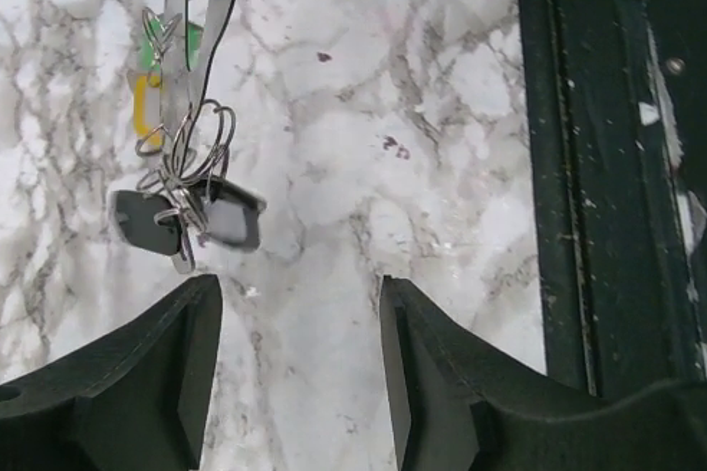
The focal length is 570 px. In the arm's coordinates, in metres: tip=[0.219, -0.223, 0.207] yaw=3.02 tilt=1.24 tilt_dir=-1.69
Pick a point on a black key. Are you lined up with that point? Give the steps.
Black key: at (220, 206)
Going straight down, the gripper lands at: (321, 370)
Error right in the image: about -0.024 m
Error up in the image: about 0.027 m
Image right, in the arm's axes = (cos(yaw), sin(yaw)) = (cos(3.02), sin(3.02)) = (-0.993, 0.121)
Image up, in the arm's axes = (-sin(yaw), cos(yaw)) = (-0.121, -0.993)
Move = error right * image right + error up * image up = -0.024 * (-0.993, 0.121) + 0.027 * (-0.121, -0.993) = (0.021, -0.030) m
Goal = tip + move = (0.219, -0.223) + (0.021, -0.030) = (0.240, -0.253) m
Distance to move = sqrt(0.021^2 + (-0.030)^2) = 0.037 m
Lined up (within 0.02 m)? 0.037 >= 0.02, so no
